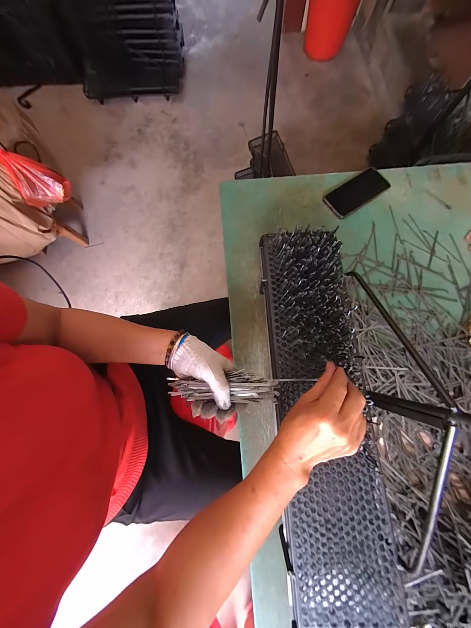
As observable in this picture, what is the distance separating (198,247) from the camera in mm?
1199

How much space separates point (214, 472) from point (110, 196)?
1531 millimetres

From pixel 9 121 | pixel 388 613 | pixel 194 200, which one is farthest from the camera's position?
pixel 194 200

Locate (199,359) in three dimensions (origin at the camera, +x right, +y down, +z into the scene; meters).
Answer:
(-0.053, 0.066, 0.305)

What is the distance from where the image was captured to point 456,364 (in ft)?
1.399

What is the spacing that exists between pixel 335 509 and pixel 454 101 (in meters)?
1.409

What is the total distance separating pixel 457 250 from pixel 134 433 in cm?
80.4

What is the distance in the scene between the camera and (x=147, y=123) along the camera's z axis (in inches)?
58.60

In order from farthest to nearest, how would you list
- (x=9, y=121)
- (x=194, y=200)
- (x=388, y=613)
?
(x=194, y=200), (x=9, y=121), (x=388, y=613)

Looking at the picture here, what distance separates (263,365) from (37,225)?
114.5cm

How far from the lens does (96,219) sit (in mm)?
1277

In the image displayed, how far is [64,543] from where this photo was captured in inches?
7.85

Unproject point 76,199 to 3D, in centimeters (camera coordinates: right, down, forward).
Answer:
(-96.1, -69.0, 128.2)

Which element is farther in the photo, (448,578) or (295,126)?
(295,126)

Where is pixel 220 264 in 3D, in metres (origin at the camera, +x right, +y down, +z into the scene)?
(-0.080, -0.261, 1.131)

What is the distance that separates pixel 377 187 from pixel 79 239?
1.402 meters

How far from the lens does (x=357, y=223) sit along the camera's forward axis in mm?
511

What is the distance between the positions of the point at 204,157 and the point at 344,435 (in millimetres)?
1675

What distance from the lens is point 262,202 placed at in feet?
1.700

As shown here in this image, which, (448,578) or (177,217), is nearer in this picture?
(448,578)

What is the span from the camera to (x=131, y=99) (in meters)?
1.517

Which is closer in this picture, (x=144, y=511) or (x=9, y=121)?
(x=144, y=511)

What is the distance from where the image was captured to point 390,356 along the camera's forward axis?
16.90 inches
